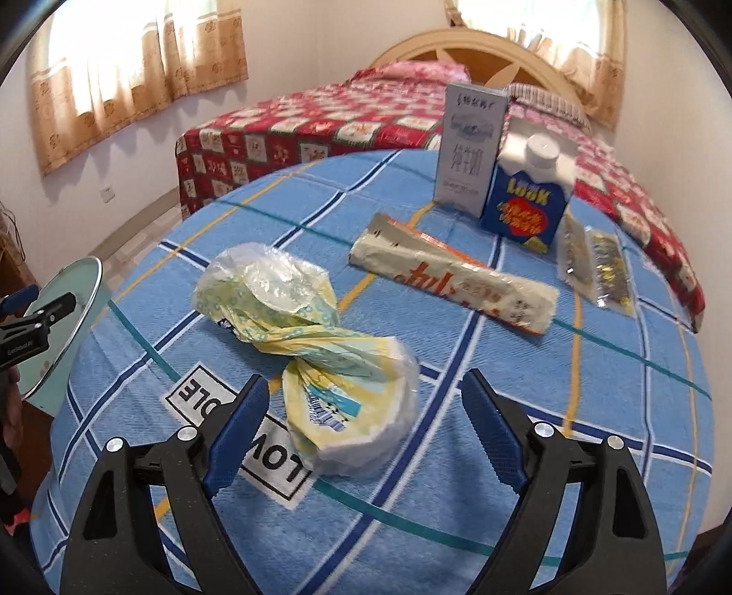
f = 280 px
Query: Is it the case that the long white-orange wrapper seen at (453, 279) lies farther from the camera than the twisted yellow-white plastic bag seen at (316, 348)? True or false?
Result: true
Query: Is it the case that the blue carton seen at (526, 202) lies farther from the camera than the blue checked cloth seen at (412, 504)? True or false?
Result: true
Query: Is it the case that pixel (423, 303) lies farther from the camera than the white box seen at (471, 147)? True or false?
Result: false
Query: Is it the case that pixel (176, 117) lies farther from the camera than pixel (462, 145)? True or false?
Result: true
Query: Is it the case that pixel (566, 286) lies farther from the camera than pixel (467, 217)? True or false?
Result: false
Query: Is it the case that pixel (480, 320) lies farther from the camera than pixel (154, 201)? True or false?
Result: false
Query: Could you tell me how far apart the white box seen at (471, 147) and the blue checked cloth seen at (412, 504) really are in mm? Reply in plain English.
Result: Around 269 millimetres, point to point.
